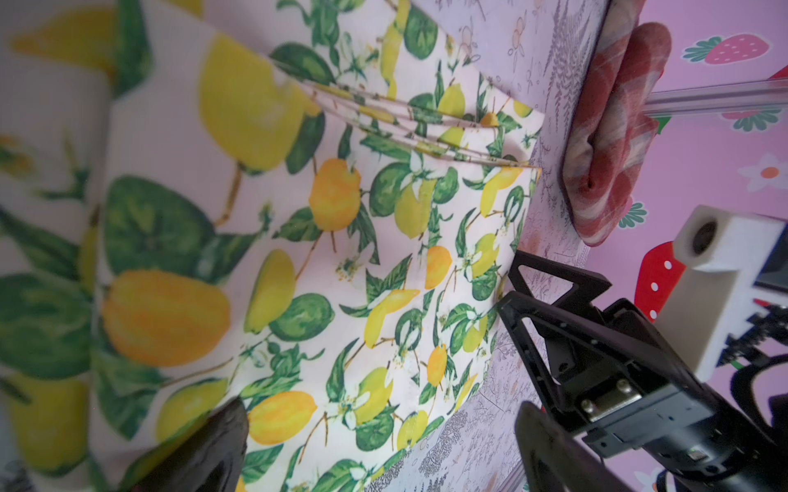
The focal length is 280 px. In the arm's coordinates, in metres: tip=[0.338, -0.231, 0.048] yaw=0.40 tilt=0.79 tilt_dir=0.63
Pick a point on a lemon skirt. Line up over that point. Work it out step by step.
Lemon skirt: pixel (269, 178)
Where the gripper would land: (332, 375)
Gap right in the picture ≈ -0.020 m
Gap up in the picture ≈ 0.074 m
Picture right, in the arm's axes = (cos(yaw), sin(yaw)) = (cos(0.40), sin(0.40)) = (0.921, 0.389)
Picture up, in the arm's axes = (-sin(yaw), cos(yaw)) = (-0.389, 0.921)
Move = gap right × picture right + gap up × picture up = -0.020 × (0.921, 0.389) + 0.074 × (-0.389, 0.921) = (-0.047, 0.060) m
Target = tip + move = (0.338, -0.231) + (-0.047, 0.060) = (0.291, -0.171) m
Length of the move = √((-0.047)² + 0.060²) = 0.076 m
Lined up already (within 0.02 m)? 0.076 ≥ 0.02, so no
